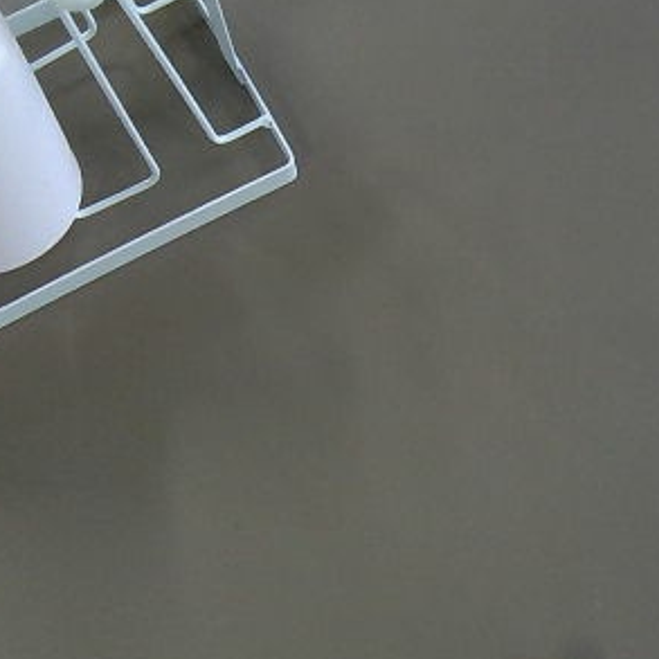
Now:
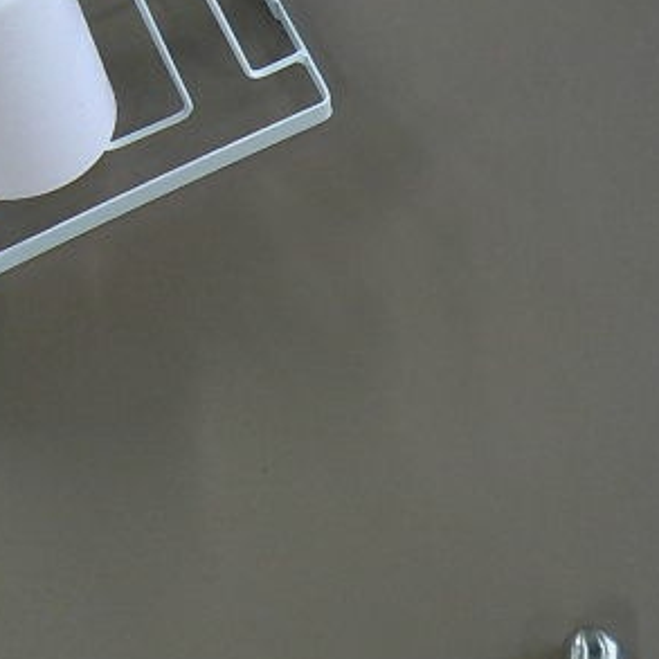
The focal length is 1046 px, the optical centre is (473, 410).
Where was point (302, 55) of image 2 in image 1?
[266, 119]
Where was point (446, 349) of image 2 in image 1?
[413, 402]
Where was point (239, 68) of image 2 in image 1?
[204, 134]
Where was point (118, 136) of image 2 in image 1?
[86, 204]
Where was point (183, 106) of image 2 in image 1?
[149, 173]
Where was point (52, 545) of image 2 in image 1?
[31, 606]
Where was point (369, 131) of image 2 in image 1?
[334, 190]
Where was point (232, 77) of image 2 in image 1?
[198, 143]
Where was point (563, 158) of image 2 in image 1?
[523, 211]
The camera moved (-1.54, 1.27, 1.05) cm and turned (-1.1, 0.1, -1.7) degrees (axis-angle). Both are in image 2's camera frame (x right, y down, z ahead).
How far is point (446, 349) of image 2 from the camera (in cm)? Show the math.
In image 1: (413, 402)
Lens distortion: small
Without the rotation = (413, 402) rotated by (1.1, -0.1, 1.7) degrees = (412, 380)
Disparity in x = 412 − 446 = -34 px
Pixels from centre = 412 − 473 = -61 px
Depth = (focal length × move right − pixels from centre × move ahead) / disparity = (1046 × (-1.54) − (-61) × 1.05) / (-34) = (-1610.84 − (-64.05)) / (-34) = -1546.79 / (-34) = 45.5 cm
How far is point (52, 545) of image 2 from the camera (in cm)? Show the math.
In image 1: (31, 606)
Lens distortion: small
Without the rotation = (31, 606) rotated by (1.1, -0.1, 1.7) degrees = (25, 572)
Disparity in x = 25 − 52 = -27 px
Pixels from centre = 25 − 473 = -448 px
Depth = (focal length × move right − pixels from centre × move ahead) / disparity = (1046 × (-1.54) − (-448) × 1.05) / (-27) = (-1610.84 − (-470.4)) / (-27) = -1140.44 / (-27) = 42.2 cm
